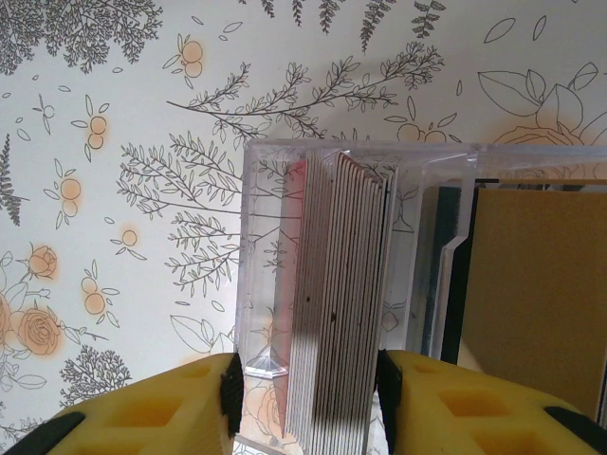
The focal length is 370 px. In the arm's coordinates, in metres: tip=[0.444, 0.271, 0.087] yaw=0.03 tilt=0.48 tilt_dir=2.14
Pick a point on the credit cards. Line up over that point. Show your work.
Credit cards: pixel (337, 285)
Going straight down, the gripper lands at: (313, 364)
Offset right in the picture ≈ 0.007 m
Offset up in the picture ≈ 0.021 m
Picture right, in the arm's axes = (cos(yaw), sin(yaw)) = (cos(0.03), sin(0.03)) = (1.000, 0.030)
Picture up, in the arm's axes = (-sin(yaw), cos(yaw)) = (-0.030, 1.000)
Move = offset right × picture right + offset up × picture up = 0.007 × (1.000, 0.030) + 0.021 × (-0.030, 1.000) = (0.006, 0.021) m
Target = tip + move = (0.444, 0.271) + (0.006, 0.021) = (0.450, 0.292) m
Length of the move = √(0.006² + 0.021²) = 0.022 m
Lined up already (within 0.02 m)? 0.022 ≥ 0.02, so no
